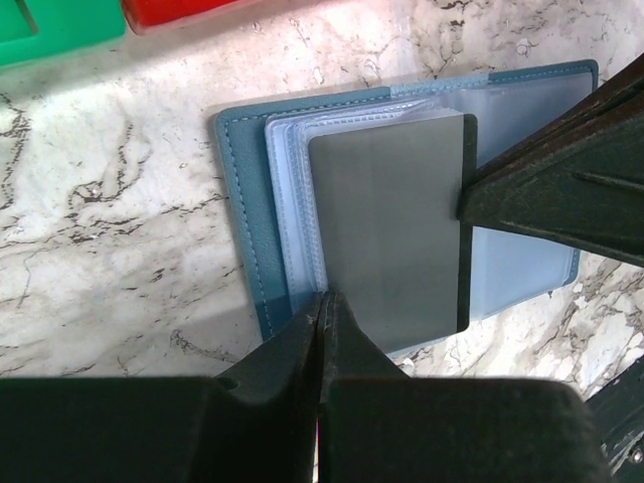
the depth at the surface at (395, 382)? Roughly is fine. ~3 cm
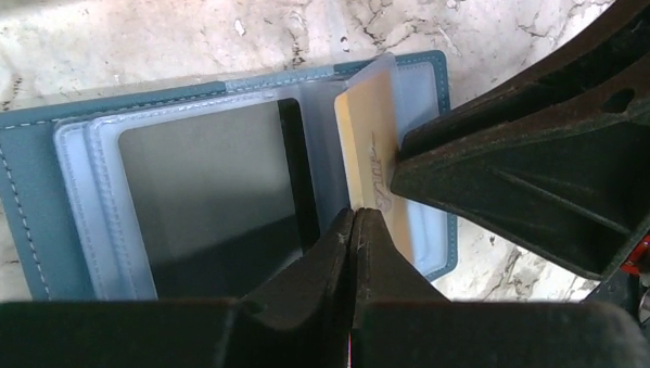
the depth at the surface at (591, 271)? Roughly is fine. ~15 cm
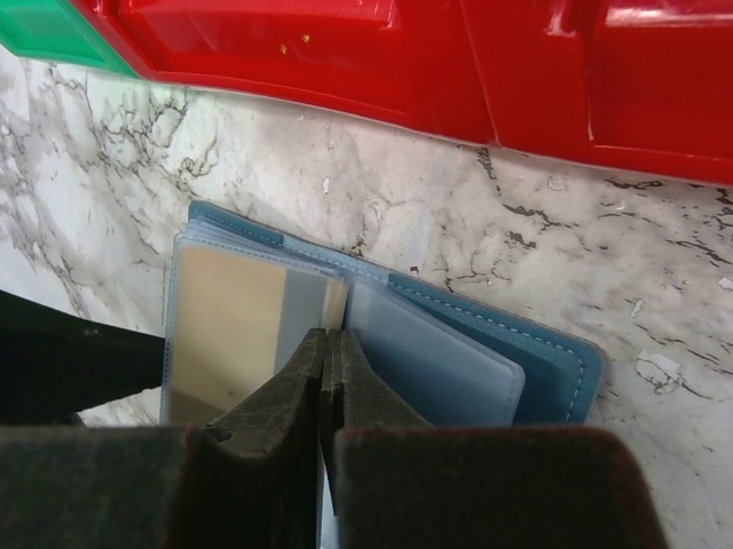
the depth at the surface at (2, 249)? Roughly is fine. ~39 cm
